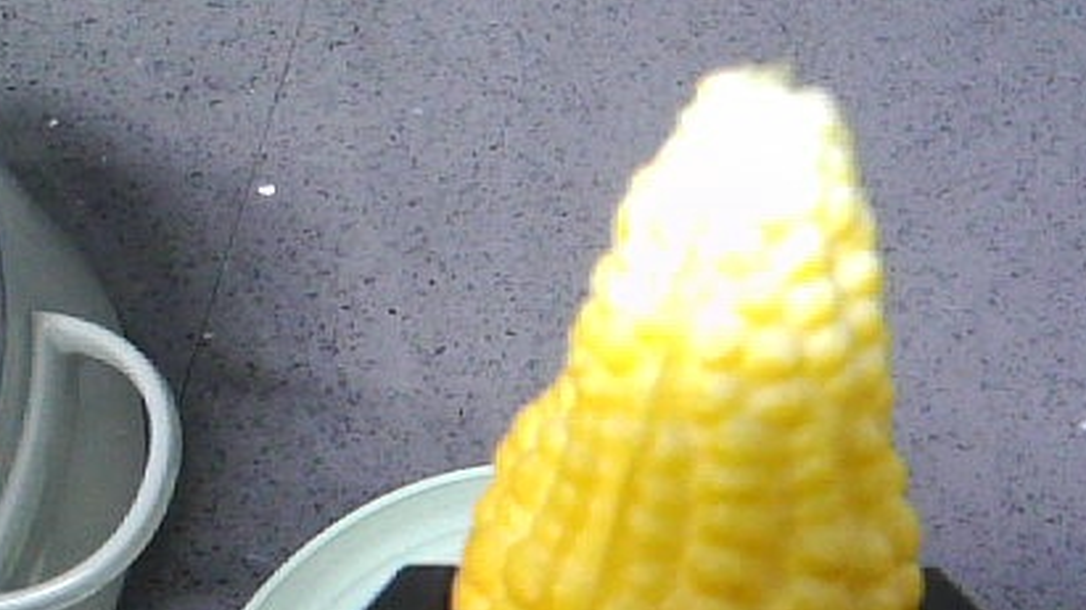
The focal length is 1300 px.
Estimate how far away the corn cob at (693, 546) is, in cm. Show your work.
True size: about 3.4 cm
Edges: (473, 530), (915, 564)
Size in the image = sqrt((915 - 473)^2 + (564 - 530)^2) = 443 px
Depth = focal length * true size / size in the image = 1300 * 3.4 / 443 = 10.0 cm
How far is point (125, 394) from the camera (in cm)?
35.1
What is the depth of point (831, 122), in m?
0.10
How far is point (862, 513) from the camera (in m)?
0.10
